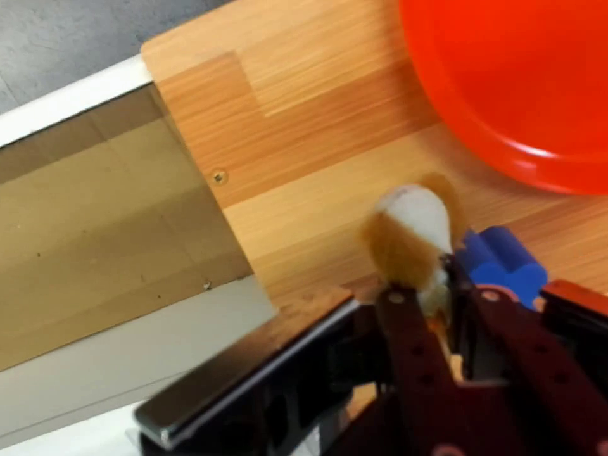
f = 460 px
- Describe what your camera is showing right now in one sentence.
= A dark gripper is at a fuzzy brown-and-white toy over a wooden surface, with a blue object beside it, a round red plate-like item at the upper right, and an open drawer-like compartment on the left.
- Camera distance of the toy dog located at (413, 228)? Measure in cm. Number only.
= 15.4
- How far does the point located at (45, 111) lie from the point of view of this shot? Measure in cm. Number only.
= 21.6
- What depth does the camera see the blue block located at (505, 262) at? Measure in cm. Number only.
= 18.5
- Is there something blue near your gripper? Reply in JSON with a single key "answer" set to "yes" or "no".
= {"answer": "yes"}
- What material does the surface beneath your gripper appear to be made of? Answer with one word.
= Wood
